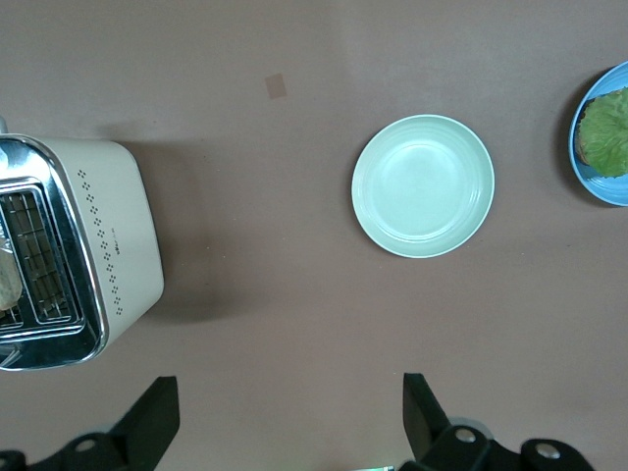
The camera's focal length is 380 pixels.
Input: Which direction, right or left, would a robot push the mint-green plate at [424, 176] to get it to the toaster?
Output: Left
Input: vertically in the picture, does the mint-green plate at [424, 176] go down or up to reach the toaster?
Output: Down
